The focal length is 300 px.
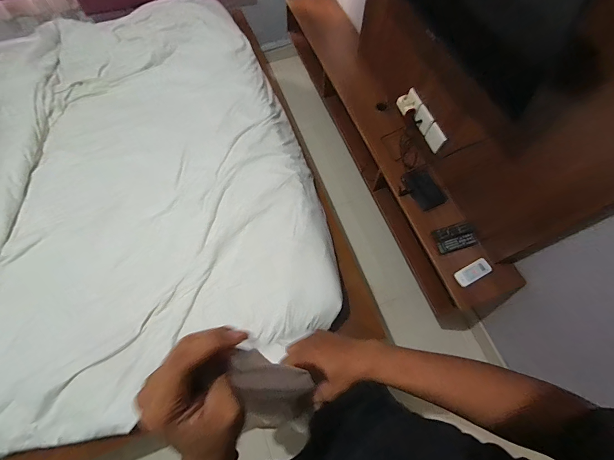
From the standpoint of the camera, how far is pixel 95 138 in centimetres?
127.3

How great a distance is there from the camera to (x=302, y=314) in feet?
3.215

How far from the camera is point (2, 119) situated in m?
1.224

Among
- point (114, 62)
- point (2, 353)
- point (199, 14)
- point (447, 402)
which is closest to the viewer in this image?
point (447, 402)

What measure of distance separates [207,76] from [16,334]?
48.48 inches

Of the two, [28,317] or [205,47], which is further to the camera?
[205,47]

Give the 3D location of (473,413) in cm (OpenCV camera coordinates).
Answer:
(20.8, 22.9, 37.3)

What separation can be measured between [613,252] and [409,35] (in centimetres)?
102.1

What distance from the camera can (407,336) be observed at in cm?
167.0

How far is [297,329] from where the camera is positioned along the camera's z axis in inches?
37.27

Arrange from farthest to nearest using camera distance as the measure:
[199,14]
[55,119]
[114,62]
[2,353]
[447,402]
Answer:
[199,14] > [114,62] > [55,119] > [2,353] > [447,402]

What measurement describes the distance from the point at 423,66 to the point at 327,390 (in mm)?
1246

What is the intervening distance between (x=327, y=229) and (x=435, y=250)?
419 millimetres

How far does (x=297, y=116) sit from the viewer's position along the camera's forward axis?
6.769 feet

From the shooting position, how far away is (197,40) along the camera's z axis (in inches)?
59.62

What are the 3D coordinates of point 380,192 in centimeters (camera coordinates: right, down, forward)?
(35.2, -18.1, 143.3)

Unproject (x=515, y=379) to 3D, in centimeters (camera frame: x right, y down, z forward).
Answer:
(26.1, 18.7, 37.4)

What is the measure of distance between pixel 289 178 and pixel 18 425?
1.136 metres

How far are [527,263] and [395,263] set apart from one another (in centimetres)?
67.0

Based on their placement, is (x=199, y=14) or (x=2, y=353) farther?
(x=199, y=14)

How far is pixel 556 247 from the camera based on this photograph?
1.007 meters

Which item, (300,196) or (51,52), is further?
(51,52)

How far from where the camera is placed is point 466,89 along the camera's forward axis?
105.7 centimetres
